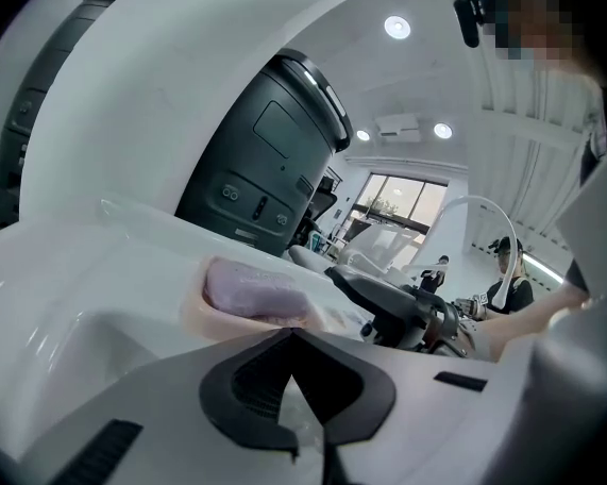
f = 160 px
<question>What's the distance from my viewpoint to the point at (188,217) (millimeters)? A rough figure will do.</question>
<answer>388 millimetres</answer>
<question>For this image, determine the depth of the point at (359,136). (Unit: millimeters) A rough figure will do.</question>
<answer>5479 millimetres</answer>
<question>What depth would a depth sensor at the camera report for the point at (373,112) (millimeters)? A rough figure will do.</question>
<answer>4269 millimetres</answer>
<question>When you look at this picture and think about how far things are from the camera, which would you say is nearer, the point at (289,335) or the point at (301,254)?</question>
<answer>the point at (289,335)</answer>
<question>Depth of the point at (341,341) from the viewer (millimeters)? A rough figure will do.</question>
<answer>85 millimetres</answer>
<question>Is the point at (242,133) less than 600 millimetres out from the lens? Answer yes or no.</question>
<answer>yes</answer>
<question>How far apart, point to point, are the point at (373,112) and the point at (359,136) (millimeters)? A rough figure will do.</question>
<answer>1228 millimetres</answer>
